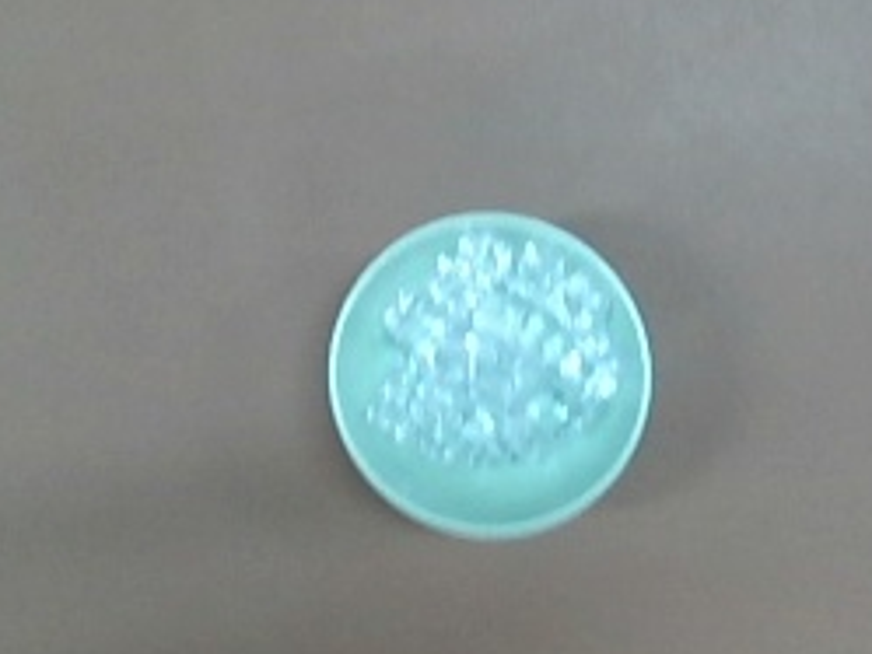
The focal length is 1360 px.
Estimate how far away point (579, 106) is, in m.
0.599
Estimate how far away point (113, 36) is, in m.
0.593
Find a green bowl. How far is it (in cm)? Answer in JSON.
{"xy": [481, 501], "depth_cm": 59.5}
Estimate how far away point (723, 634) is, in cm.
63.9
